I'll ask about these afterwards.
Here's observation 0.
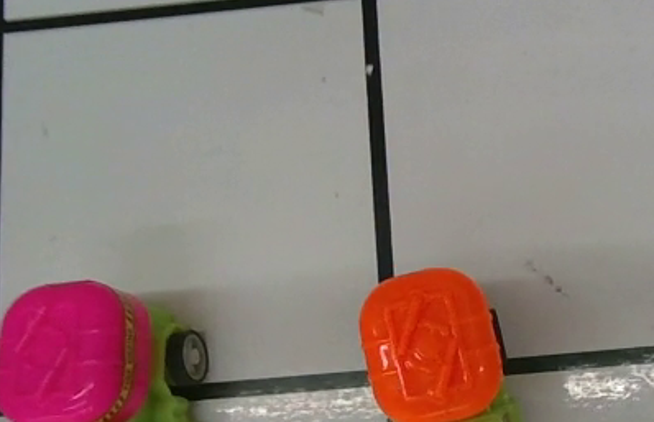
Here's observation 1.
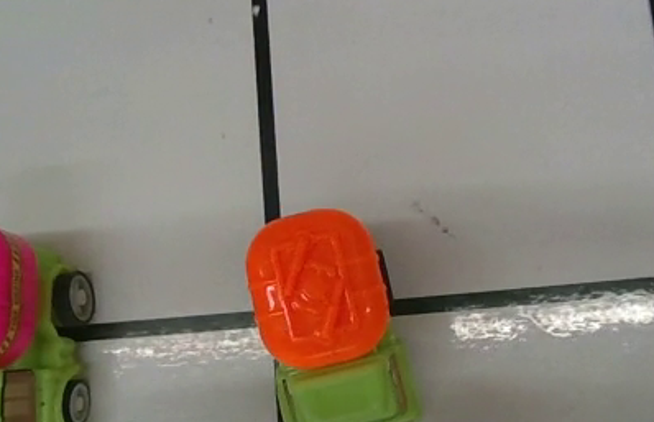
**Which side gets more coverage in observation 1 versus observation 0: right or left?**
right

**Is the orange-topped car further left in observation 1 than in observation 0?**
yes

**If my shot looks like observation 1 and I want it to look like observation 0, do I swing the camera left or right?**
left

